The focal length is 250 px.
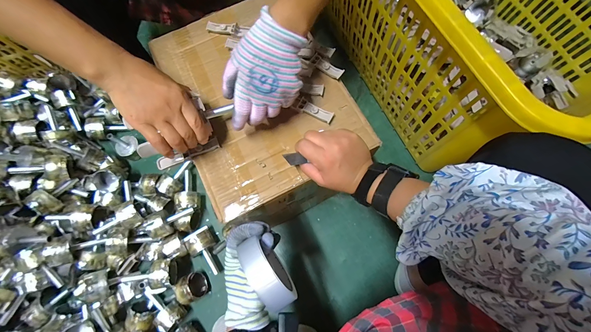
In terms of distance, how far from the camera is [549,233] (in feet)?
0.660

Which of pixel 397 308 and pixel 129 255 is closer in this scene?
pixel 397 308

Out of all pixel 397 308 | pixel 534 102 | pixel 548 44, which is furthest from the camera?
pixel 548 44

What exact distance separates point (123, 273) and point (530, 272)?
2.417 feet

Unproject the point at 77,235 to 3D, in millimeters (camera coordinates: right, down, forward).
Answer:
(-513, 165, 599)

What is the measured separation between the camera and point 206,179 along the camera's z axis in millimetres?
394

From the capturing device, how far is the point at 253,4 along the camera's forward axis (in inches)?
18.45

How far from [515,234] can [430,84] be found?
0.363m

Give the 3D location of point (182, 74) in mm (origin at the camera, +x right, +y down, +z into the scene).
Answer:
(-202, -165, 456)

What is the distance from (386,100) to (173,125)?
56.2cm

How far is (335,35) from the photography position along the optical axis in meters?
0.823

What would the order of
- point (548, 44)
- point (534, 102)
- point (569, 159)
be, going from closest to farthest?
point (569, 159)
point (534, 102)
point (548, 44)

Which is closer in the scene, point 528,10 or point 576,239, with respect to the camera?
point 576,239

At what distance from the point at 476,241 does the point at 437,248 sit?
0.039 metres

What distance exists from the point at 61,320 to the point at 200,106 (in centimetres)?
60.7

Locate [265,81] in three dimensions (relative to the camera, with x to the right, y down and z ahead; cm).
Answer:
(-3.7, -10.3, 31.0)

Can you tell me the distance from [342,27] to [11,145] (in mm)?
897

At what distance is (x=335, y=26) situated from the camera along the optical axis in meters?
0.792

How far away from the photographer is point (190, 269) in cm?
65.4

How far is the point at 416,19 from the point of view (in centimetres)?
44.5

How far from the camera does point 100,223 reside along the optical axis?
60.3 cm

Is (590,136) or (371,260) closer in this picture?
(590,136)

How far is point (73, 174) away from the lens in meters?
0.656
